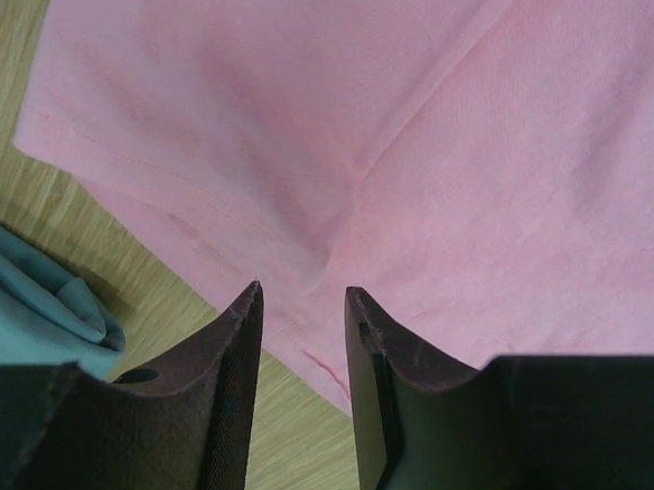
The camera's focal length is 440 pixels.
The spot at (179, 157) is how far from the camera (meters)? 0.188
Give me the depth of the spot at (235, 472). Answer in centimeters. 8.7
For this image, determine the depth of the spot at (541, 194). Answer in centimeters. 16.5
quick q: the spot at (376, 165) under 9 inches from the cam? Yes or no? Yes.
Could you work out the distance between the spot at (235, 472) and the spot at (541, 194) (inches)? 5.5
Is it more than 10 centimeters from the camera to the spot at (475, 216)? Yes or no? Yes.
